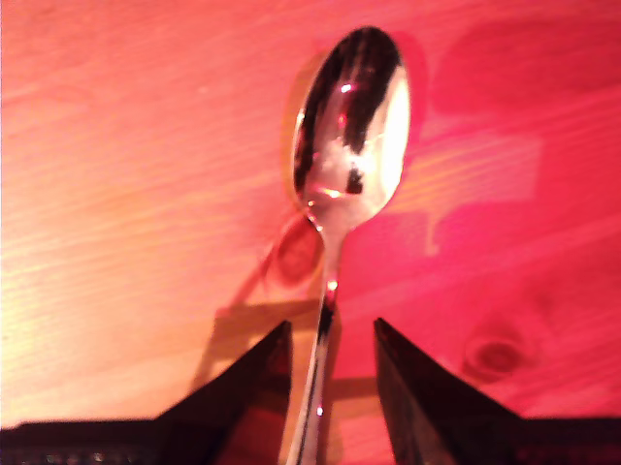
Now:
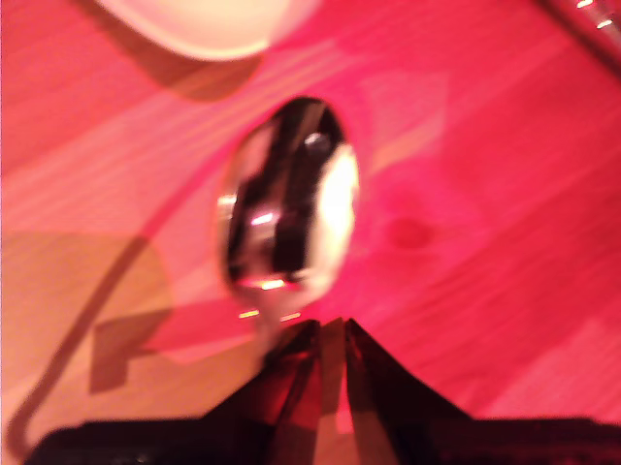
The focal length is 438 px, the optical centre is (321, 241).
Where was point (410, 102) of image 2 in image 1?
out of view
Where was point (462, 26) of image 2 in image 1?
out of view
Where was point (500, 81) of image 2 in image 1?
out of view
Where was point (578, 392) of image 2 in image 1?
out of view
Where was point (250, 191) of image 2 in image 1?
moved
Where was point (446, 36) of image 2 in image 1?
out of view
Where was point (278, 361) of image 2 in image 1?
on the gripper
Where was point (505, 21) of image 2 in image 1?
out of view
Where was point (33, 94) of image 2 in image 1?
out of view
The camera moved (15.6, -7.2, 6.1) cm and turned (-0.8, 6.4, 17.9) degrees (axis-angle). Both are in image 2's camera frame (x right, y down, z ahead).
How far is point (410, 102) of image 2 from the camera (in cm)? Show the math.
Same point in image 1: out of view, so can't triangulate
Depth ≈ 14.7 cm
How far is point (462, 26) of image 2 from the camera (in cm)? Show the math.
Same point in image 1: out of view, so can't triangulate
Depth ≈ 15.1 cm
